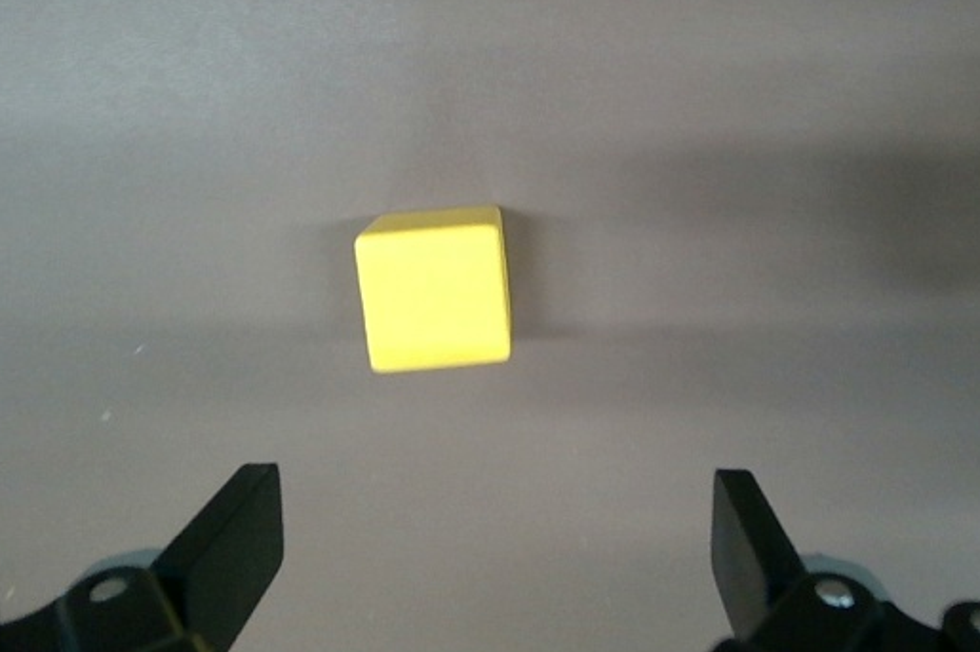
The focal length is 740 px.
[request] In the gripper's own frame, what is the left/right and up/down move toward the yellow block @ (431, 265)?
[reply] 0.030m left; 0.033m up
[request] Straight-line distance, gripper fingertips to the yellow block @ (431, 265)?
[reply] 0.106m
